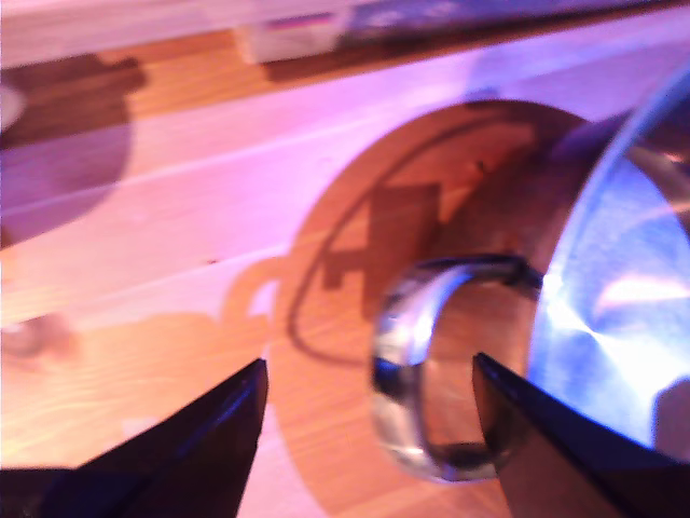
> By how much does the camera's distance to the surface at (134,137) exceed its distance to the surface at (553,466) (centimetres)?
About 12.6 centimetres.
> Is distance camera to the surface at (77,356) smaller than 10 centimetres? Write 1 for yes and 0 for no.
0
> If I'm looking through this camera, how far away is the surface at (57,441) (centimetres)?
That's 21.2 centimetres.
> At what distance from the camera does the surface at (345,56) appear (centimetres)?
Somewhere near 23.4 centimetres.
> Length of the straight line joining the surface at (15,282) and the surface at (553,466) (centimetres)?
It's about 21.7 centimetres.
> I need to know: is the surface at (122,90) over 9.5 centimetres from the camera? Write 1 for yes and 0 for no.
1
